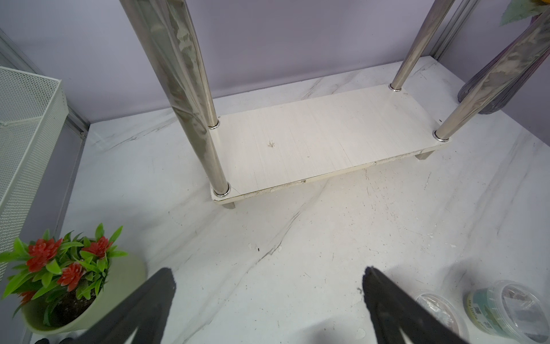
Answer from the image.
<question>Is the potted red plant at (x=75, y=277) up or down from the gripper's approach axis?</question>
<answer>down</answer>
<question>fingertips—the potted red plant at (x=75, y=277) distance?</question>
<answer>about 10.8 inches</answer>
